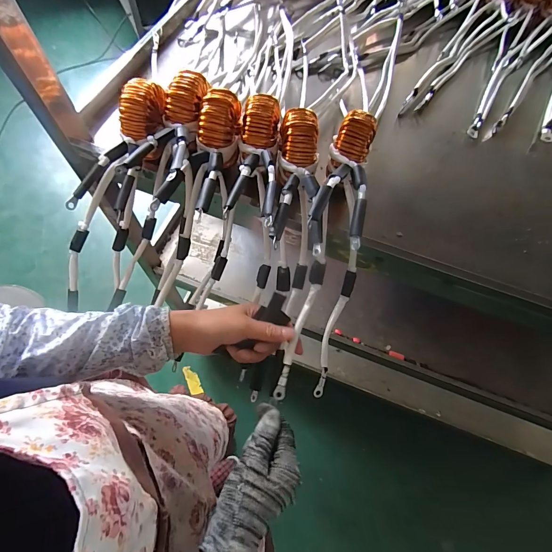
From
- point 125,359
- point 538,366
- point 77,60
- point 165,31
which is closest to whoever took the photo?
point 125,359

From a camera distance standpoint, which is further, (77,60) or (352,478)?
(77,60)

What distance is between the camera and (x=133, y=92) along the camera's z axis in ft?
1.325

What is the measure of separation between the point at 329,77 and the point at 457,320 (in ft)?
2.057

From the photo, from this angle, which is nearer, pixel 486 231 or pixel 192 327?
pixel 192 327

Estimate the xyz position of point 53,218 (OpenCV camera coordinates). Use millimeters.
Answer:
(-1060, -276, 1533)

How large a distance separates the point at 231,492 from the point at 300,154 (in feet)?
1.219

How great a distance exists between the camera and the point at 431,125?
562 mm

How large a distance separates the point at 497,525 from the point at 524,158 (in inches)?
52.30

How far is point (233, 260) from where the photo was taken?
0.875 m

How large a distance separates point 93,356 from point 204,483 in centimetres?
19.8

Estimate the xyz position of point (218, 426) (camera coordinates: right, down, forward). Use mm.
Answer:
(-108, 286, 609)

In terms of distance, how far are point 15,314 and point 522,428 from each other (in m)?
1.380

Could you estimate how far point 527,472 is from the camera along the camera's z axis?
4.190ft

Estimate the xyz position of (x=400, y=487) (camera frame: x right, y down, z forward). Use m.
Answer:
(0.450, 0.763, 1.160)

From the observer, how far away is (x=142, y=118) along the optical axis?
1.343 ft

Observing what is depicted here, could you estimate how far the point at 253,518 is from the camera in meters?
0.277

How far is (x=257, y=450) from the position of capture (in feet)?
1.033

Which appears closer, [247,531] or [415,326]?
[247,531]

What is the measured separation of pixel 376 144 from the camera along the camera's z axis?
529 mm

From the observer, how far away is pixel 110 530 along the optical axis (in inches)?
6.77

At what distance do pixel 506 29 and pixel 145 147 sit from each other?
77.0cm

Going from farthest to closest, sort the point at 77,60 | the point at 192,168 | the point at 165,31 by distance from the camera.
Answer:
the point at 77,60, the point at 165,31, the point at 192,168
